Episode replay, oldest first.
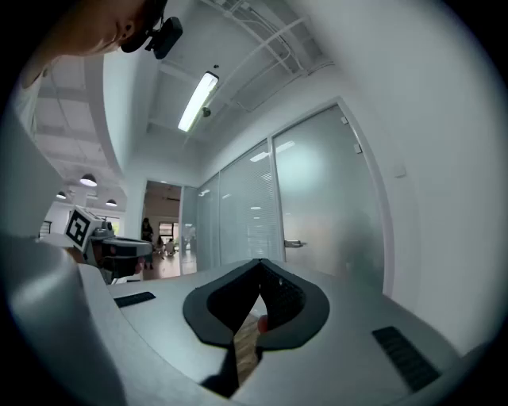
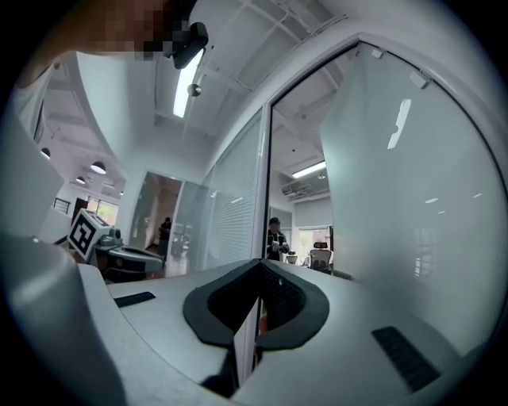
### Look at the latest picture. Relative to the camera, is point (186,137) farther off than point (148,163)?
yes

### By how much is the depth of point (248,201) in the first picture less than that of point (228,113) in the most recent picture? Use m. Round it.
0.5 m

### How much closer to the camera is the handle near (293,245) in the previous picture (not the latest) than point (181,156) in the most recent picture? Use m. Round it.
1.3 m

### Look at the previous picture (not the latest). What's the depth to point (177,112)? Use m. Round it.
1.8 m

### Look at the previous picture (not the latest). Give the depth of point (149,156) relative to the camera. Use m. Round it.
2.0 m

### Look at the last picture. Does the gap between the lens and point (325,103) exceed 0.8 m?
yes

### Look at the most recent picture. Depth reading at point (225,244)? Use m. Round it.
0.9 m

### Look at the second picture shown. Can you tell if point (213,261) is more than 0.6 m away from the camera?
yes

